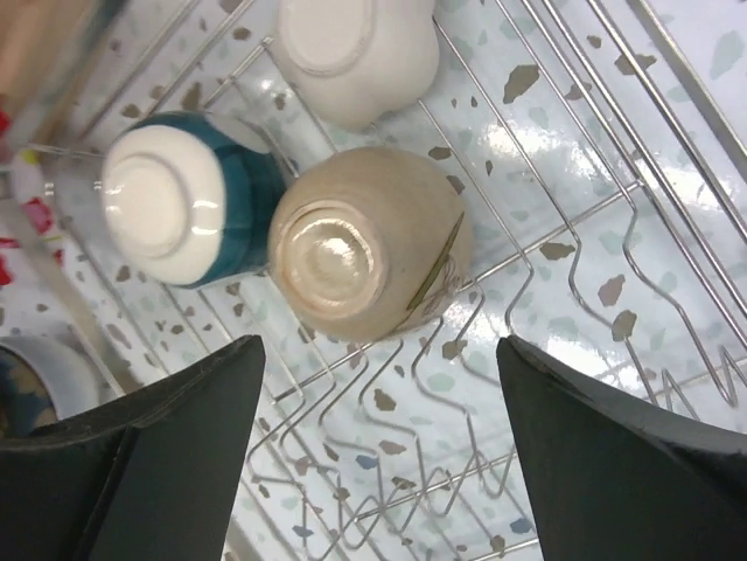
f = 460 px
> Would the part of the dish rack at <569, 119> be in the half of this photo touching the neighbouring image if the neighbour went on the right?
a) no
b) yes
b
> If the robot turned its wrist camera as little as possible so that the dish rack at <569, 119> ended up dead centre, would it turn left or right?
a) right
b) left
a
